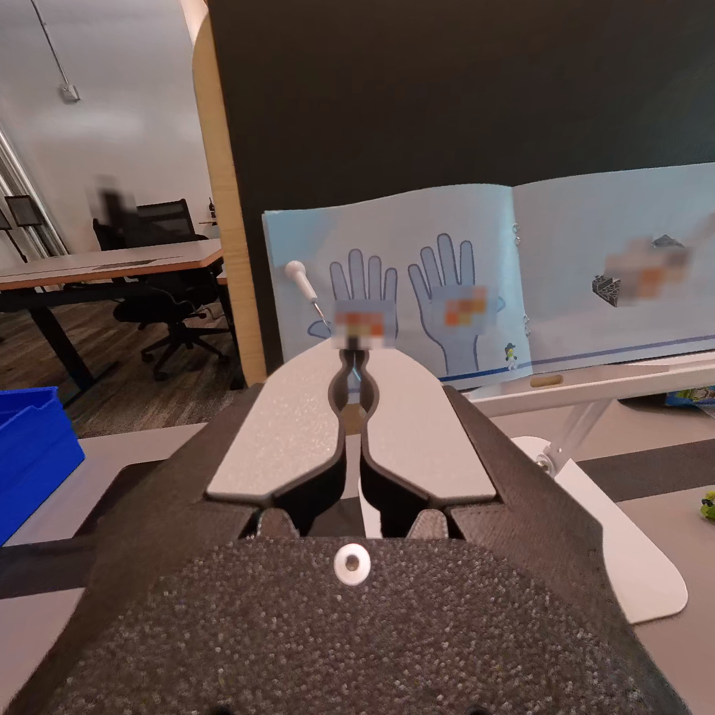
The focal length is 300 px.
Q: depth check: the spot at 294,224 vs the spot at 332,527, which is farther
A: The spot at 332,527.
Q: Which sits further from the lens, the spot at 270,426 or the spot at 222,345?
A: The spot at 222,345.
Q: What distance is there between the spot at 222,345 and the spot at 270,426 (cm)?
A: 242.9 centimeters.
Q: How far does the spot at 149,76 lie from the point of view of this shot (cm)?
A: 318.9 centimeters.
Q: The spot at 474,511 closer than the spot at 352,287?
A: Yes.
